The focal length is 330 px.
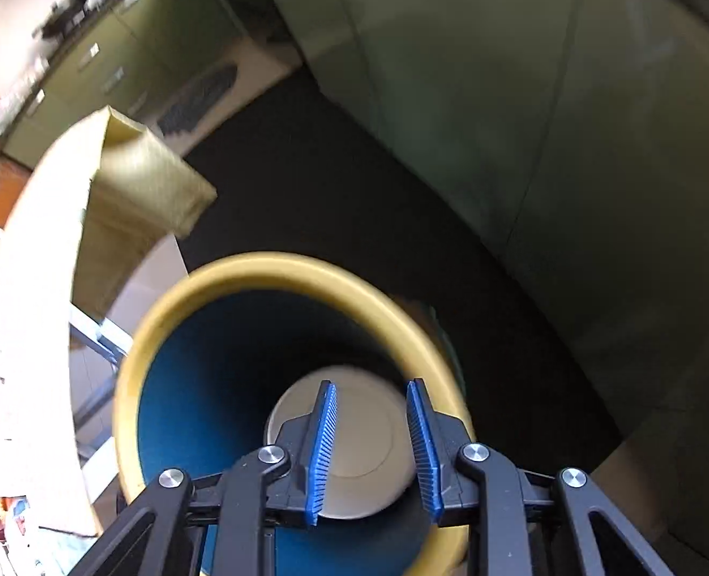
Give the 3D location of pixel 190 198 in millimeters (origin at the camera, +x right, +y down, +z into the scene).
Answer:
(-303, -170, 542)

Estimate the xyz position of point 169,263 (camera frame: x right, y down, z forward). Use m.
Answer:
(-0.695, -0.104, 1.101)

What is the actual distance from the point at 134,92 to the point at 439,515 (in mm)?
1980

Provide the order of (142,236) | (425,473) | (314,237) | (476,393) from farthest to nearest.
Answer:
(314,237)
(476,393)
(142,236)
(425,473)

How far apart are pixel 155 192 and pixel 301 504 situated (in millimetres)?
563

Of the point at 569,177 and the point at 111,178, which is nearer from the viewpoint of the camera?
the point at 569,177

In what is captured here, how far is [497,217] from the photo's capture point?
58.0cm

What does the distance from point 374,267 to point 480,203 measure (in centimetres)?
32.5

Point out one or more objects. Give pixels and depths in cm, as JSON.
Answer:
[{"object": "bin", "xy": [283, 264], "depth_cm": 16.6}]

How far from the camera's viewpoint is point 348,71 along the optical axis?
2.209 ft

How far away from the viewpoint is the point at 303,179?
989mm

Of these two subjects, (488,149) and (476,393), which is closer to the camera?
(488,149)

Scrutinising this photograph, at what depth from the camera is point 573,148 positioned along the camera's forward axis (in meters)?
0.268

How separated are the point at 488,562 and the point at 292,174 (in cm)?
107.8

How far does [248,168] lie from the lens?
109.0 centimetres

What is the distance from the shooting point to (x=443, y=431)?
0.276 feet

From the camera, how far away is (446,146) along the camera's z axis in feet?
1.846

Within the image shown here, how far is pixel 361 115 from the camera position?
87.4 centimetres
